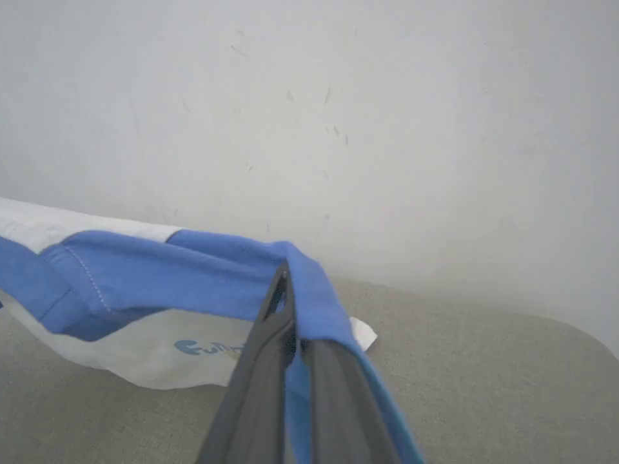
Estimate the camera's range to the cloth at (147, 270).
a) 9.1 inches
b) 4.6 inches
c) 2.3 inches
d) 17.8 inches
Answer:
b) 4.6 inches
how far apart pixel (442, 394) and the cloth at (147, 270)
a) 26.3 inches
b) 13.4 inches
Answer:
b) 13.4 inches
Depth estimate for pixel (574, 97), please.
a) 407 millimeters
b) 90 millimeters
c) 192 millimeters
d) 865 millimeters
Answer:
a) 407 millimeters
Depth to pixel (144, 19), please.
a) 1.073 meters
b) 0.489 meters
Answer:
b) 0.489 meters
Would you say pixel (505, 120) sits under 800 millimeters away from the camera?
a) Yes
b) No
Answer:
a) Yes
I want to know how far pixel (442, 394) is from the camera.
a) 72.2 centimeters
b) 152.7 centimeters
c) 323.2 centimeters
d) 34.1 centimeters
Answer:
d) 34.1 centimeters
